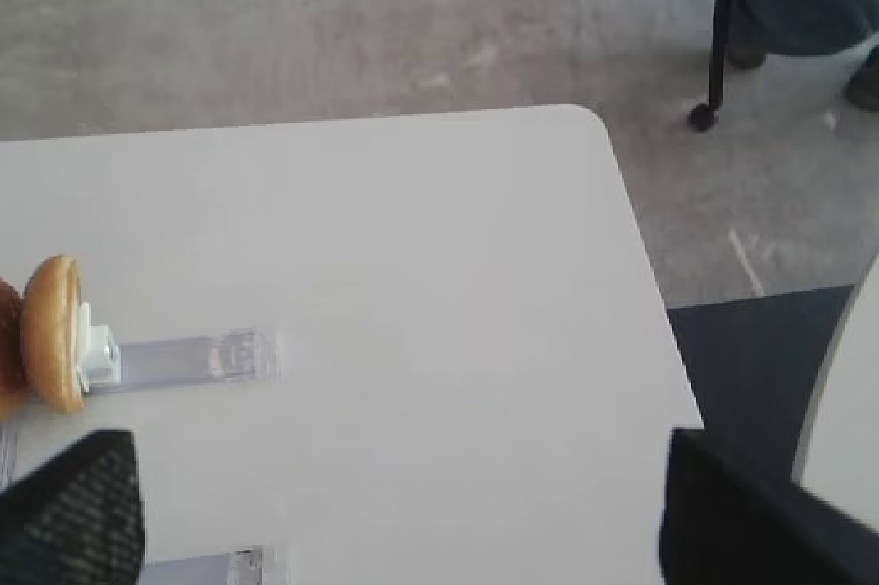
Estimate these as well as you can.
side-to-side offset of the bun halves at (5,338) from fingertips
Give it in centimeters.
It comes to 22.8 cm to the left.
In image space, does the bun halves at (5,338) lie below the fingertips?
No.
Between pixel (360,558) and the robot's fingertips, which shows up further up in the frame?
In the frame, the robot's fingertips appear further up.
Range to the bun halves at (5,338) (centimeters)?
It's roughly 47.8 cm from the lens.
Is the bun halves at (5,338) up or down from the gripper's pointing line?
Move the gripper down.
